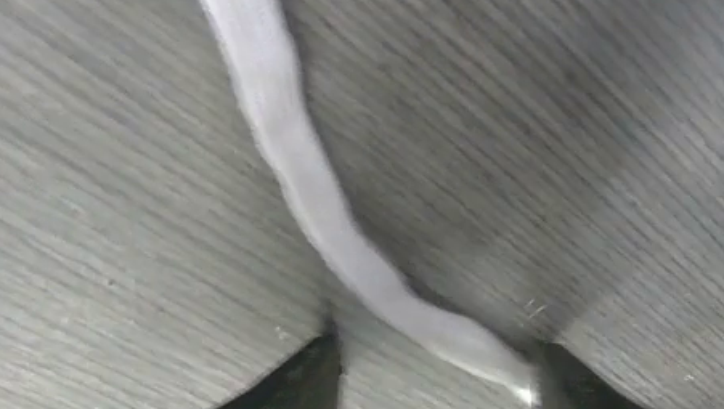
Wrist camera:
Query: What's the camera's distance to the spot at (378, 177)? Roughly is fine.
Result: Maybe 5 inches.
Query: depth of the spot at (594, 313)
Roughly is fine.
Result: 6 inches from the camera.
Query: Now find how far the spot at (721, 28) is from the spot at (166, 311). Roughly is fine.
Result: Roughly 5 inches.
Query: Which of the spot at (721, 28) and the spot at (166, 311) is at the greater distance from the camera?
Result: That's the spot at (166, 311).
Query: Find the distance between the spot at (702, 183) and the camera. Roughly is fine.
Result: Looks like 5 inches.
